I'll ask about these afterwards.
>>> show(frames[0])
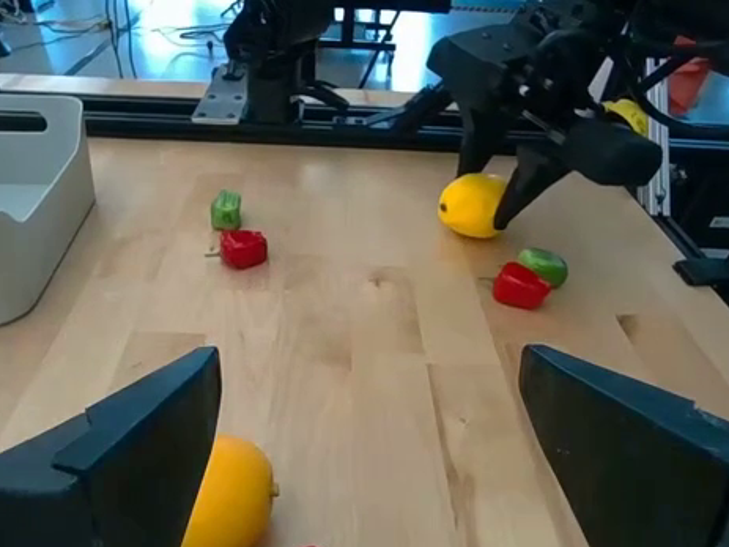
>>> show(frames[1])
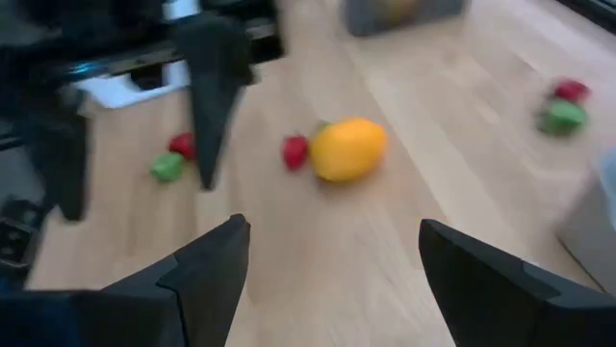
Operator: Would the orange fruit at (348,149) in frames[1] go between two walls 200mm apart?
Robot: Yep.
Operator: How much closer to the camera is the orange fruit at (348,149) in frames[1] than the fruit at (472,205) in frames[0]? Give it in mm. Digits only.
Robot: 111
